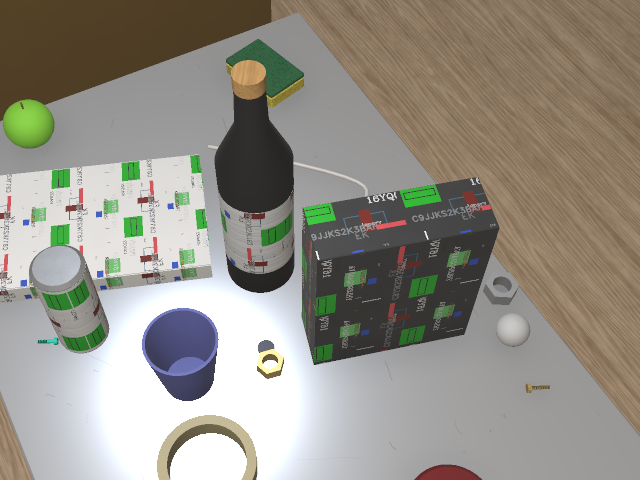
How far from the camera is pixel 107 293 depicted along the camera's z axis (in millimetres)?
964

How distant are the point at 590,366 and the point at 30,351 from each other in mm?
1099

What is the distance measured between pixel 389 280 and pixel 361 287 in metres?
0.027

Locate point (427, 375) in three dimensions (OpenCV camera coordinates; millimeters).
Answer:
(113, 142, 915)

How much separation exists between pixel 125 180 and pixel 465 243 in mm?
436

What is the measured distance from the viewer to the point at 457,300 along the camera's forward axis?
87.3 cm

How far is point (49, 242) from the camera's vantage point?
970 mm

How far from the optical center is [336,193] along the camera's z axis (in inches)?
41.29

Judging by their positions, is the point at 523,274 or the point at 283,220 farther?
the point at 523,274

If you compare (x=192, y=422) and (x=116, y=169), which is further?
(x=116, y=169)

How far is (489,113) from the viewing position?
200.6 cm

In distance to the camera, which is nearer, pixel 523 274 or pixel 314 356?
pixel 314 356

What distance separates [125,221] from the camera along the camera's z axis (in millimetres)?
988

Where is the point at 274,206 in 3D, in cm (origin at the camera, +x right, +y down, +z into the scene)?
(-4.4, -3.2, 84.5)

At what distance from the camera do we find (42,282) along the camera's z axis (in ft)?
2.671

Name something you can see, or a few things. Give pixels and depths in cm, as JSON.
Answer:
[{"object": "can", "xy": [69, 298], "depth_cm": 82.9}, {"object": "cup", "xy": [182, 352], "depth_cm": 91.0}]

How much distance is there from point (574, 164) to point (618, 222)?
0.559 feet

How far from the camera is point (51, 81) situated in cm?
124.1
